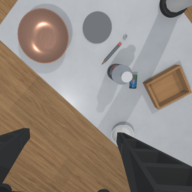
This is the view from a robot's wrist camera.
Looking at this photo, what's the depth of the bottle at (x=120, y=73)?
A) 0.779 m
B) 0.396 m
B
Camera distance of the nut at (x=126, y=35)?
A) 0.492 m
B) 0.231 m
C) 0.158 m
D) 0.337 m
A
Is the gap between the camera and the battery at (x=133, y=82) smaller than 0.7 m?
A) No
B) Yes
B
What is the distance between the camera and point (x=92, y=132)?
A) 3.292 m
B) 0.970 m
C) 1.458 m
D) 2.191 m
C
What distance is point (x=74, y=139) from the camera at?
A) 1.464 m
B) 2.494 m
A
